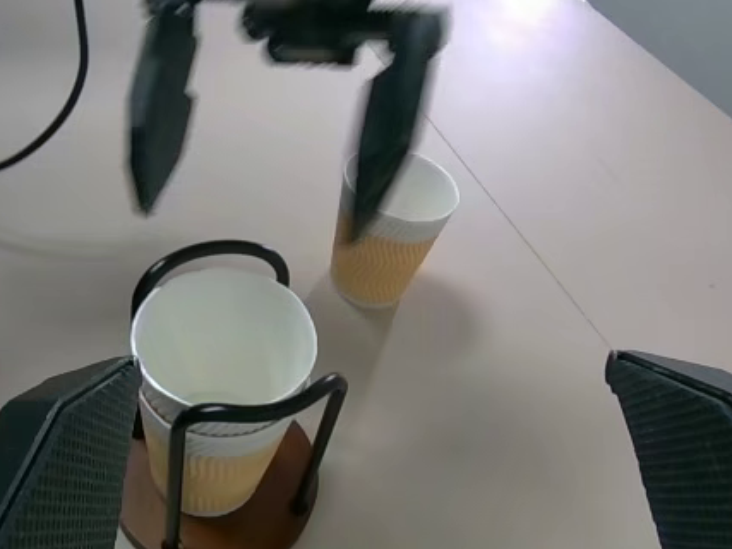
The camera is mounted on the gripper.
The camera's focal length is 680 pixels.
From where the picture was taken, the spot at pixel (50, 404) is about 8 centimeters away.
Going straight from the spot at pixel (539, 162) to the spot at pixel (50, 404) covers 61 centimeters.
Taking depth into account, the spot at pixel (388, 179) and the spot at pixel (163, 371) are 13 centimeters apart.
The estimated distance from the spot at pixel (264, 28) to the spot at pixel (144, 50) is 4 centimeters.
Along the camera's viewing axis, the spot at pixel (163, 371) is 27 centimeters out.
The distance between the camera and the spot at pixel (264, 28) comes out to 24 centimeters.
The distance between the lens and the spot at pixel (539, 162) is 64 centimeters.
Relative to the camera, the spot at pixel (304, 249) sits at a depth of 47 centimeters.
